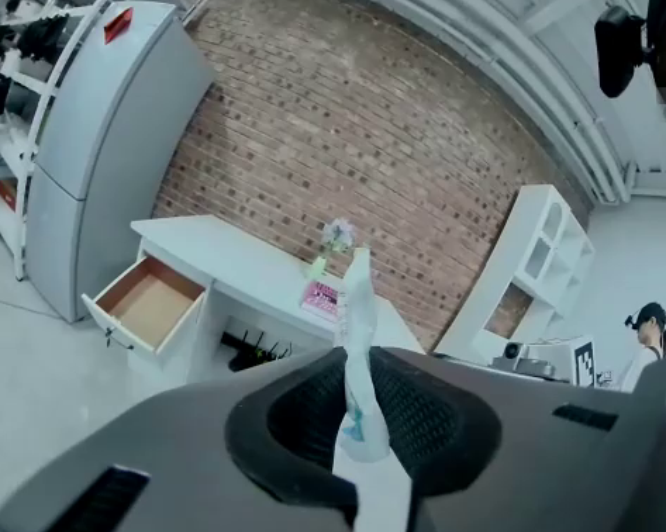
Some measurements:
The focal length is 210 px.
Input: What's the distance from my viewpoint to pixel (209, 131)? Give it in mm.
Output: 1089mm
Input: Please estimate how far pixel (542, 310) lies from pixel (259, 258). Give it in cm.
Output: 224.9cm
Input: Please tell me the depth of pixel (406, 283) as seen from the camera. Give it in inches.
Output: 55.6in
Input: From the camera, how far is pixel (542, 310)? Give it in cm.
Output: 135.1cm
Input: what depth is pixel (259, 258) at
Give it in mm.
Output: 1022mm
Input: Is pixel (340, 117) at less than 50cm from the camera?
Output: Nope
